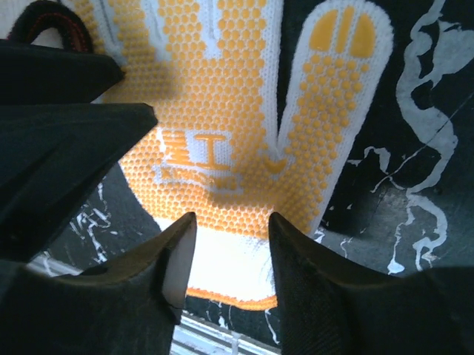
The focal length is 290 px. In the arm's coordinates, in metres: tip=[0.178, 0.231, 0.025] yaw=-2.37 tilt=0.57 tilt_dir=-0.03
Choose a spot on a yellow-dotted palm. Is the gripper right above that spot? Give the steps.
Yellow-dotted palm: pixel (198, 59)
Spot straight below the gripper: (237, 212)
Offset right in the picture ≈ -0.019 m
Offset up in the picture ≈ 0.075 m
Picture right, in the arm's axes = (cos(yaw), sin(yaw)) = (cos(-2.37), sin(-2.37)) = (-0.717, -0.697)
Picture up, in the arm's axes = (-sin(yaw), cos(yaw)) = (0.697, -0.717)
Move = offset right · picture right + offset up · picture up = -0.019 · (-0.717, -0.697) + 0.075 · (0.697, -0.717) = (0.066, -0.041) m
Target = tip + move = (0.178, 0.231) + (0.066, -0.041) = (0.244, 0.190) m
Distance to move = √(0.066² + (-0.041)²) = 0.078 m
Lined up (within 0.02 m)? 0.078 ≥ 0.02, so no
